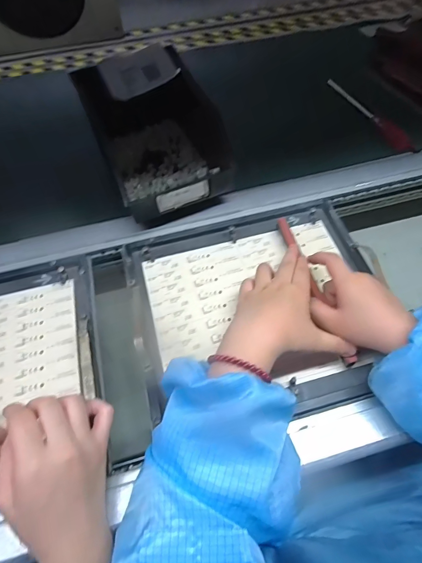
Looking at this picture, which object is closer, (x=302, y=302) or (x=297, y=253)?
(x=302, y=302)

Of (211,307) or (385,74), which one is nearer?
(211,307)

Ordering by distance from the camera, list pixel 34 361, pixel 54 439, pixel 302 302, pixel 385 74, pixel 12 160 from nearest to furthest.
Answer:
pixel 54 439 < pixel 302 302 < pixel 34 361 < pixel 385 74 < pixel 12 160

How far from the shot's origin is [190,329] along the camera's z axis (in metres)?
0.397

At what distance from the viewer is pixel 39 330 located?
40.6cm

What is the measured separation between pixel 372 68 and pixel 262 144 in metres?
0.272

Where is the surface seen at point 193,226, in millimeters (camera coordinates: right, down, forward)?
(-26, -80, 487)

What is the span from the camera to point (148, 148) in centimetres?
55.1

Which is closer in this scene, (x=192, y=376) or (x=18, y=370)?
(x=192, y=376)

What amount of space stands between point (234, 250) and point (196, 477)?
0.960 ft

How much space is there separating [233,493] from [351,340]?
19.0 cm

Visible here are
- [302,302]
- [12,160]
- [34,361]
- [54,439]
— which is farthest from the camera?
[12,160]

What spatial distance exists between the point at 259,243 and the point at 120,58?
32.0 centimetres

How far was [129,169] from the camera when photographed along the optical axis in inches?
20.92

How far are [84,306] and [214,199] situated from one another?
0.248 metres

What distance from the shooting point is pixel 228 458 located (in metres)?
0.245

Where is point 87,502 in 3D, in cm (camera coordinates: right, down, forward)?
(-10.0, 18.0, 26.3)

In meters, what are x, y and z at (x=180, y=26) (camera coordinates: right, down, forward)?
(-0.197, -1.665, 2.258)

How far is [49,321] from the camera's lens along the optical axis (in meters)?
0.414

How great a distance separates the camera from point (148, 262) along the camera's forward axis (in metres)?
0.450

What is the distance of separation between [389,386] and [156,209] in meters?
0.333

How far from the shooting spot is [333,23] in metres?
2.195

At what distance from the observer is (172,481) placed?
0.794 ft
